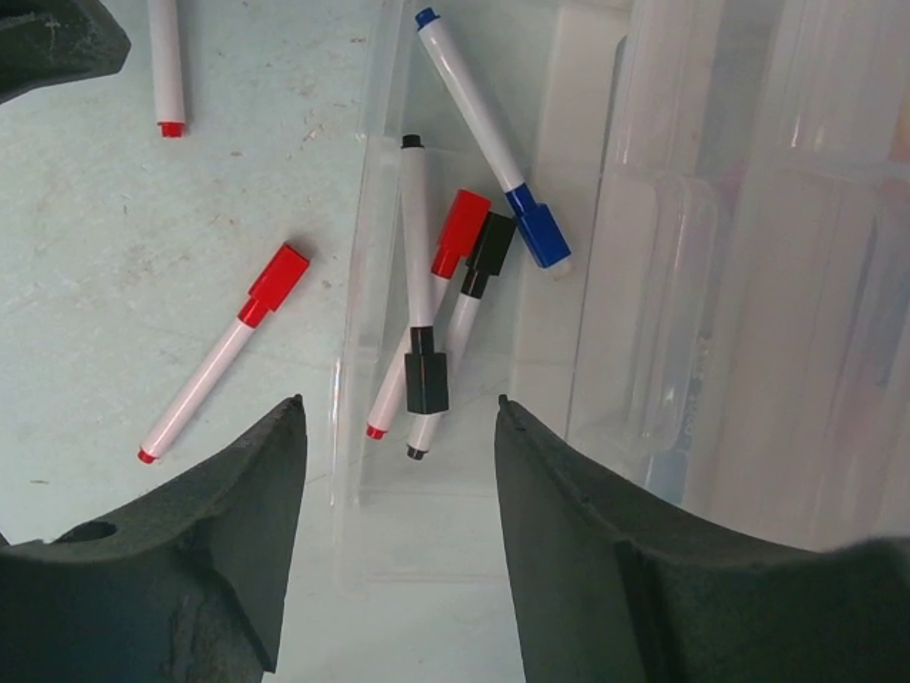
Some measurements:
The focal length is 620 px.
Which side of the blue marker at (x=537, y=225) is the red-capped marker at (x=282, y=275) on, left or right?
Left
Measuring horizontal pixel position from the image's left edge, is the red-capped marker at (x=282, y=275) farther from that edge than the blue marker at (x=537, y=225)?
No
